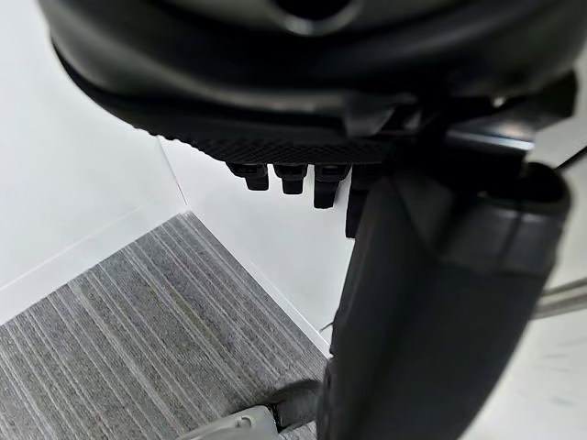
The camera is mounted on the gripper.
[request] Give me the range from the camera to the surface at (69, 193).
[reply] 43 cm.
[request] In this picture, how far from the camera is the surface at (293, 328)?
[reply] 63 cm.
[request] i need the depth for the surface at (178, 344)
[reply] 57 cm.
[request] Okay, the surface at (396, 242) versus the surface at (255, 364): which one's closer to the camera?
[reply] The surface at (396, 242).
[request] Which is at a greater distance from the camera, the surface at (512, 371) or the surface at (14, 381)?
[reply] The surface at (14, 381).
